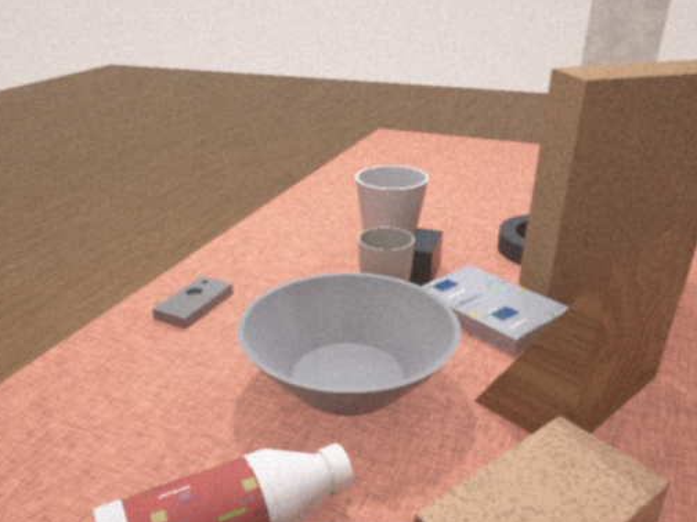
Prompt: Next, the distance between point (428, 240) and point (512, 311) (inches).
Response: 5

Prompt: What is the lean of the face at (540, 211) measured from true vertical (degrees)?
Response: 0

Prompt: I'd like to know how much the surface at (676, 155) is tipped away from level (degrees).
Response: 90

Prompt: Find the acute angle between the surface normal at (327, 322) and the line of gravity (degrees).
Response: 51

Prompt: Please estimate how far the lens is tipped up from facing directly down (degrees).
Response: 64

